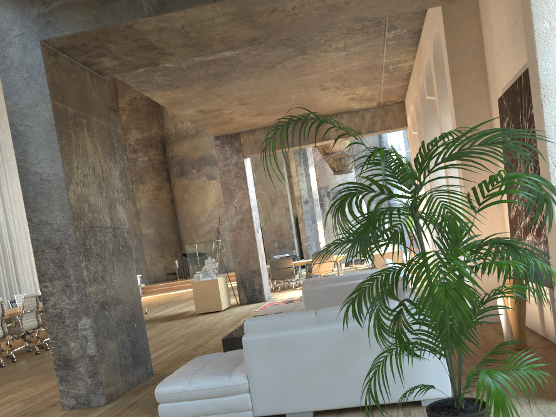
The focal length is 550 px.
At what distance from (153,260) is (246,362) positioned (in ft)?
80.7

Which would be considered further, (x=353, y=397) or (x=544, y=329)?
(x=544, y=329)

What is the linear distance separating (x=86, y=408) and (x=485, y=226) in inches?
178

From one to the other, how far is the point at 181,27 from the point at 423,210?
141 inches

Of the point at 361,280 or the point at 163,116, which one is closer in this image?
the point at 361,280

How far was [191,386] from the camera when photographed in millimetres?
3738

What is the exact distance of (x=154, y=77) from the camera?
8.27 m

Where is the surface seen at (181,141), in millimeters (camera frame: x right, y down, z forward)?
(-4640, -3139, 27306)

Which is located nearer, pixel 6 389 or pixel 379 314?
pixel 379 314

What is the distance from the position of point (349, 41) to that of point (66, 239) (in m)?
4.88

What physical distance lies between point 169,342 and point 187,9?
16.7ft

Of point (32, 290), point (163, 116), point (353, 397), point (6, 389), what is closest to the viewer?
point (353, 397)

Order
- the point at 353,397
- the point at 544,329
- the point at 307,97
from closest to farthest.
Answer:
the point at 353,397, the point at 544,329, the point at 307,97

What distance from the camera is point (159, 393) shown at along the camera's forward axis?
3775mm

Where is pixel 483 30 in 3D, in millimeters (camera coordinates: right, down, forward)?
(2174, -1865, 6108)

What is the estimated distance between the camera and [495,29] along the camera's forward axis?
5595 millimetres

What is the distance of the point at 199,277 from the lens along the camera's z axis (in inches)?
876

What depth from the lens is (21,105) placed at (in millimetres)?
5106

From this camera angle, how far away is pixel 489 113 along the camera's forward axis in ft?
20.0

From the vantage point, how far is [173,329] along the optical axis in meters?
9.90

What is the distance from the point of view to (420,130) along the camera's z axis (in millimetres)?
10197

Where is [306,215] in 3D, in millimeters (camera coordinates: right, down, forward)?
(953, 253, 18552)

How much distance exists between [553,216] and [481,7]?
141 inches
